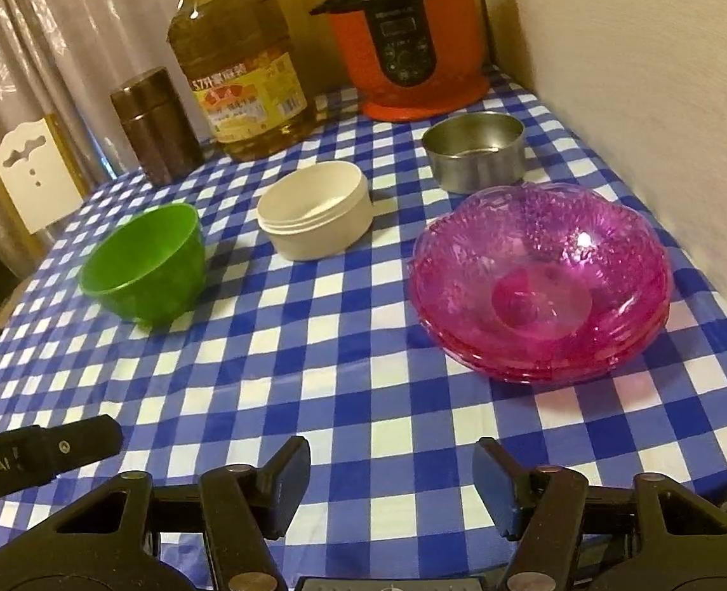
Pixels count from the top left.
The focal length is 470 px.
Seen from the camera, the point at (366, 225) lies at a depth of 0.474 m.
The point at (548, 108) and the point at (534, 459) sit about 0.533 m from each other.
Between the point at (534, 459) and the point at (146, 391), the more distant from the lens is the point at (146, 391).
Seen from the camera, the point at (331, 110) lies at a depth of 0.785 m.
